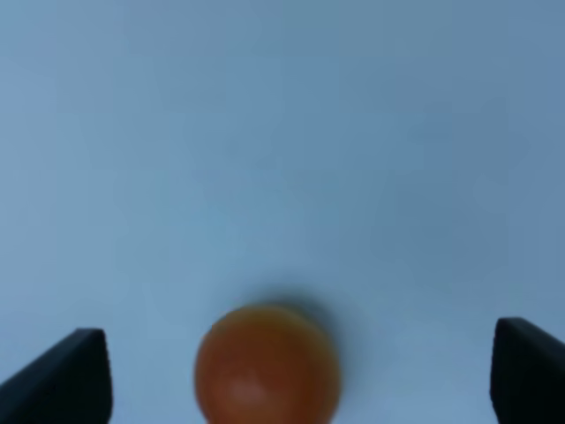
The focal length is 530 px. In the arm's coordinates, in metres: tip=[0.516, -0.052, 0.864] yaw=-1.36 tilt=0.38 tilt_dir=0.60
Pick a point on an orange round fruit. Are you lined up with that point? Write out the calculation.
Orange round fruit: pixel (266, 344)
Spot straight below the gripper: (335, 266)
Error right in the image ≈ -0.025 m
Error up in the image ≈ -0.024 m
Image right, in the arm's axes = (cos(yaw), sin(yaw)) = (cos(-1.36), sin(-1.36)) = (0.209, -0.978)
Image up, in the arm's axes = (-sin(yaw), cos(yaw)) = (0.978, 0.209)
Move = error right * image right + error up * image up = -0.025 * (0.209, -0.978) + (-0.024) * (0.978, 0.209) = (-0.029, 0.019) m
Goal = tip + move = (0.516, -0.052) + (-0.029, 0.019) = (0.487, -0.033) m
Distance to move = sqrt((-0.029)^2 + 0.019^2) = 0.035 m
Lined up (within 0.02 m)? 0.035 >= 0.02, so no
